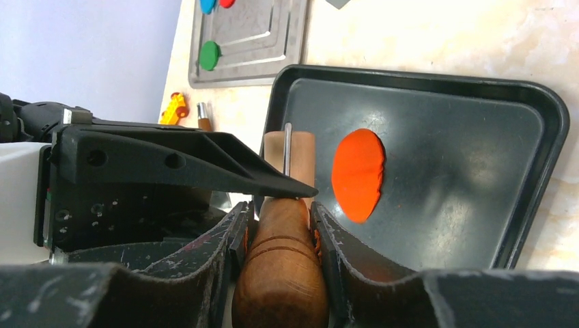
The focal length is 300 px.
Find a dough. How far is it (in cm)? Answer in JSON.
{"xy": [358, 174], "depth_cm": 36.8}
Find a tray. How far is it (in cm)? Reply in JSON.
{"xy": [437, 102], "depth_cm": 30.8}
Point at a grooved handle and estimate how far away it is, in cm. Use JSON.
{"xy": [283, 266], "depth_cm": 7.6}
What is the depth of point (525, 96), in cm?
24.6
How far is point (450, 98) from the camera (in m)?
0.30
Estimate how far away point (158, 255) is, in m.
0.15
